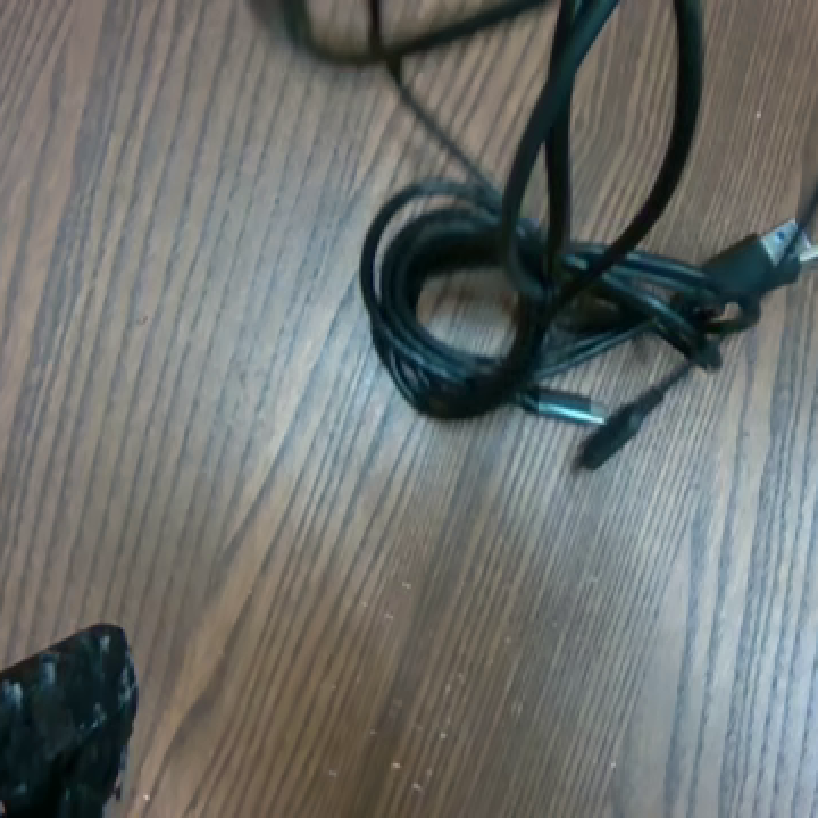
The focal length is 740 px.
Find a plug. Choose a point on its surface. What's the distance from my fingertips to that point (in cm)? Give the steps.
Where the fingertips would meet: pixel (497, 671), depth: about 9.5 cm
Plug: pixel (762, 264), depth: about 28.8 cm
Ahead = object depth - fingertip depth = 28.8 - 9.5 = 19.3 cm
Right of the fingertips: about 10.1 cm
Down from the fingertips: about -9.0 cm
Straight-line distance = sqrt(ahead^2 + right^2 + down^2) = sqrt(19.3^2 + 10.1^2 + (-9.0)^2) = 23.6 cm
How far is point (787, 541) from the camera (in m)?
0.285
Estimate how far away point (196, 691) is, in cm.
26.4
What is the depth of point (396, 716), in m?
0.269
